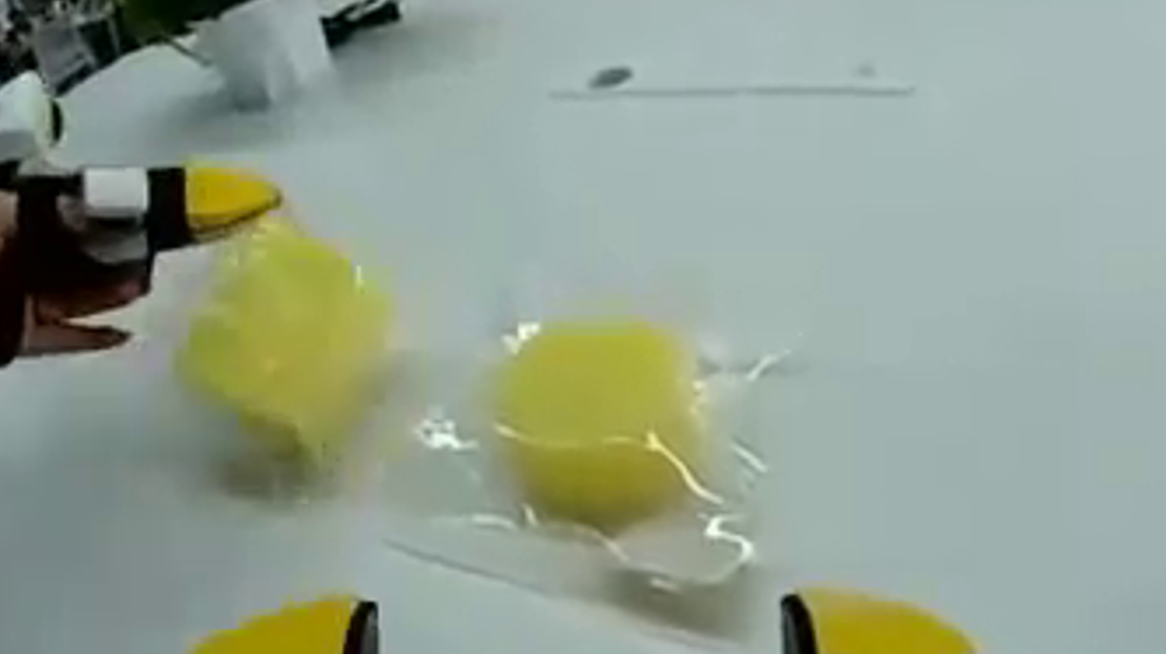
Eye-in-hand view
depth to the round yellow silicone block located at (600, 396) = 11 inches
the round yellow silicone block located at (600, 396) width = 3 inches
